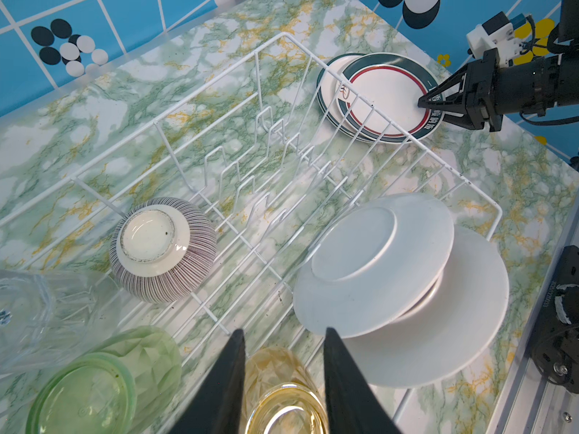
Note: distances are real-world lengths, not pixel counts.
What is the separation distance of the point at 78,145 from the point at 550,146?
0.871 m

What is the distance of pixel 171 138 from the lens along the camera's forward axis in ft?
1.168

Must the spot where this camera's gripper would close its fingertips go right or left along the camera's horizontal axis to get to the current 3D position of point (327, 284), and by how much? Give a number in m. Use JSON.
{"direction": "right", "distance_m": 0.039}

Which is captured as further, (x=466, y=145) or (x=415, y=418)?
(x=466, y=145)

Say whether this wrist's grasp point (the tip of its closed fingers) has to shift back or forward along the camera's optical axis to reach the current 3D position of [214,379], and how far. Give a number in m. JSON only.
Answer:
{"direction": "back", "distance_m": 0.028}

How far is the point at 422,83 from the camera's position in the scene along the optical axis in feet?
1.399

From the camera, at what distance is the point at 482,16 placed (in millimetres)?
456

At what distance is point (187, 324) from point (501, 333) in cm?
41.7

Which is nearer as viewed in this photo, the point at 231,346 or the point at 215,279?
the point at 231,346

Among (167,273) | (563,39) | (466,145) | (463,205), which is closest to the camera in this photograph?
(167,273)

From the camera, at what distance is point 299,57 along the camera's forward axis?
44.6cm

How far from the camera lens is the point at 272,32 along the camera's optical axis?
454mm

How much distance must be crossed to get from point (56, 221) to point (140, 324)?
16.4cm

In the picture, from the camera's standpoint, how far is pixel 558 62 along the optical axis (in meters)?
0.273

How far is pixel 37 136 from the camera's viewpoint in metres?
0.324

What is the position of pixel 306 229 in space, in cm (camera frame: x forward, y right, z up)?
(35.1, 2.5, -1.5)

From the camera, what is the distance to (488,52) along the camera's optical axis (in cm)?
32.2

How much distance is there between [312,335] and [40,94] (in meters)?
0.526

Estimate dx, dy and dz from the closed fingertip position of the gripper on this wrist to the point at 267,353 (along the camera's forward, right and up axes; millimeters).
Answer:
(164, -19, -87)

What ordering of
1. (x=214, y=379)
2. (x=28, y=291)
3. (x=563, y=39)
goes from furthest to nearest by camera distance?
(x=563, y=39) > (x=28, y=291) > (x=214, y=379)

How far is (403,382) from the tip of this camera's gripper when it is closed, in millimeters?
147

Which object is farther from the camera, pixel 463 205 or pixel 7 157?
pixel 463 205

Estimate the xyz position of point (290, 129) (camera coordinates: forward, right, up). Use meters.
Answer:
(0.397, 0.003, 0.137)

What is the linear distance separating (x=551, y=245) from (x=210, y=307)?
540mm

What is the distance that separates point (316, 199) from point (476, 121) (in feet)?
0.822

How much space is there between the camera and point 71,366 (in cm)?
17.1

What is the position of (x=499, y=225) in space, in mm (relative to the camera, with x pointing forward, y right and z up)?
(408, 343, -12)
